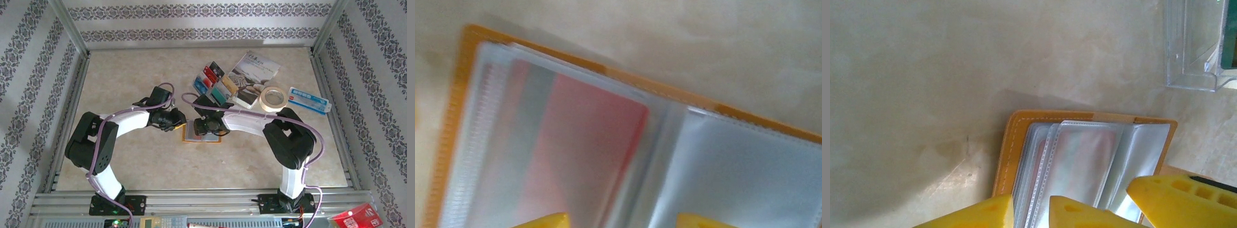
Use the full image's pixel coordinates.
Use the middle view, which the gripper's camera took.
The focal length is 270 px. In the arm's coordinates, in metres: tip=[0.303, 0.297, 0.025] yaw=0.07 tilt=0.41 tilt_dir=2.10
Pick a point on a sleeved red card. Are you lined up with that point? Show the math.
Sleeved red card: pixel (587, 141)
Going straight down, the gripper lands at: (627, 216)
Error right in the picture ≈ -0.015 m
Error up in the picture ≈ 0.028 m
Picture right, in the arm's axes = (cos(yaw), sin(yaw)) = (cos(0.07), sin(0.07)) = (0.998, 0.070)
Picture up, in the arm's axes = (-sin(yaw), cos(yaw)) = (-0.070, 0.998)
Move = error right × picture right + error up × picture up = -0.015 × (0.998, 0.070) + 0.028 × (-0.070, 0.998) = (-0.017, 0.027) m
Target = tip + move = (0.303, 0.297) + (-0.017, 0.027) = (0.286, 0.324) m
Distance to move = √((-0.017)² + 0.027²) = 0.032 m
Lined up (within 0.02 m)? 0.032 ≥ 0.02, so no
